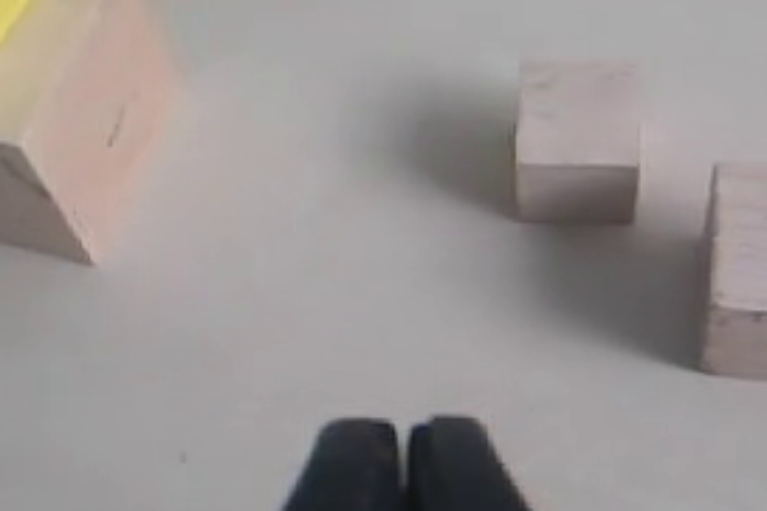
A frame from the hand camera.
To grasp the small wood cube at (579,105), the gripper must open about 3.9 centimetres.
